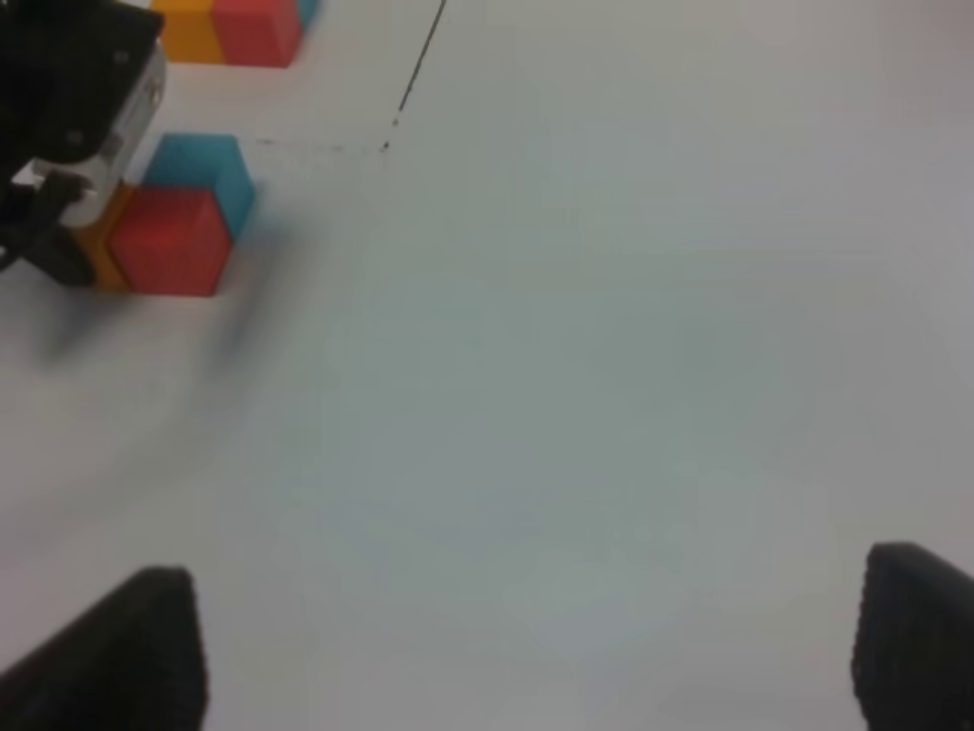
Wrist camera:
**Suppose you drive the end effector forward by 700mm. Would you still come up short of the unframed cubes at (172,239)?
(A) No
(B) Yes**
(A)

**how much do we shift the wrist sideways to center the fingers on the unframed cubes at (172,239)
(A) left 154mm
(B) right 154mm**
(A)

